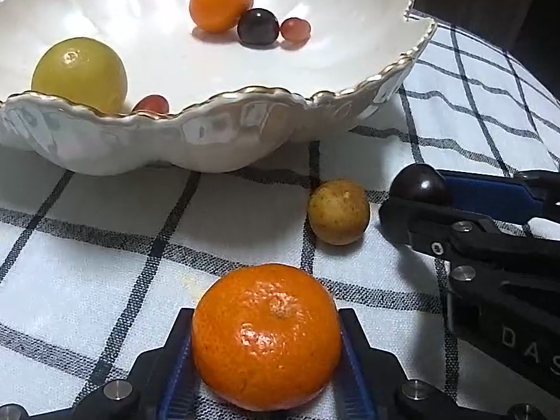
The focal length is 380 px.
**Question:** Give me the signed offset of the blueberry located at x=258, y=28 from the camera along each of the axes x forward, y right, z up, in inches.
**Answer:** (9.2, -0.2, 5.1)

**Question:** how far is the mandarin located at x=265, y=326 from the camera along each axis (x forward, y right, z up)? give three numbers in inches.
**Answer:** (3.7, 0.0, -1.0)

